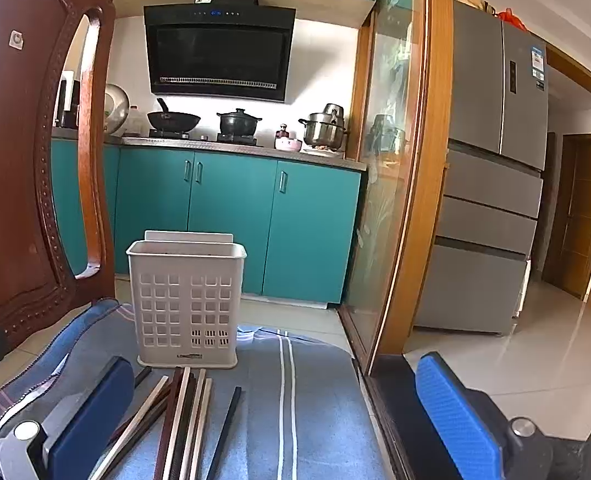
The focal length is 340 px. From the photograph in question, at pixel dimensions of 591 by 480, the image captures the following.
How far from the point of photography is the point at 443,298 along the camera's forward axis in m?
1.604

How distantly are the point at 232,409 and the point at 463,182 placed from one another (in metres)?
1.555

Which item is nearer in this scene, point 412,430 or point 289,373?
point 289,373

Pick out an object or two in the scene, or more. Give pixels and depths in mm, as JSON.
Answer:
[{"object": "fridge", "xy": [491, 169], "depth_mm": 1502}]

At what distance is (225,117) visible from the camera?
1.771 m

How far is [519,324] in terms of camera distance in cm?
194.0

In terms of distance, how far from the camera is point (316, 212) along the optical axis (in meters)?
1.675

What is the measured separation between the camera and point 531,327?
191.1 centimetres

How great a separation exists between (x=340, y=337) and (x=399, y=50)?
1.325 m

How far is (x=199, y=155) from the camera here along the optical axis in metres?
1.593

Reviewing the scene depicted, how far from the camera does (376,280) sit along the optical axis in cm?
129.2

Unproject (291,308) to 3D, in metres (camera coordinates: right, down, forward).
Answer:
(-0.019, 0.354, 1.742)

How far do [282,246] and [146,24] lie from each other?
156.9cm

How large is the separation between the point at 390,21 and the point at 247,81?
92.7 centimetres

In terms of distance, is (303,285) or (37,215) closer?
(37,215)

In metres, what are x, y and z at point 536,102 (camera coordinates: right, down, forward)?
(1.370, -0.797, 1.441)

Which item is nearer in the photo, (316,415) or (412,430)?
(316,415)

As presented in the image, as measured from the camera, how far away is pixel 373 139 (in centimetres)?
160.0
